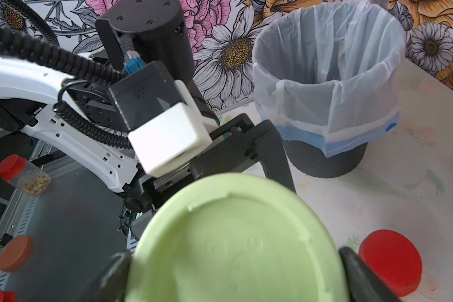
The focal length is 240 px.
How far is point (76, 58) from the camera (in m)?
0.117
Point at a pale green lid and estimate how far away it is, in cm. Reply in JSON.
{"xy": [236, 254], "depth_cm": 8.4}
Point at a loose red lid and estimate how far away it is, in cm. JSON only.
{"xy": [390, 261], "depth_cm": 31.0}
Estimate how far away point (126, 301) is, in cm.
8.0
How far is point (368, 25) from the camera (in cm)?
43.1
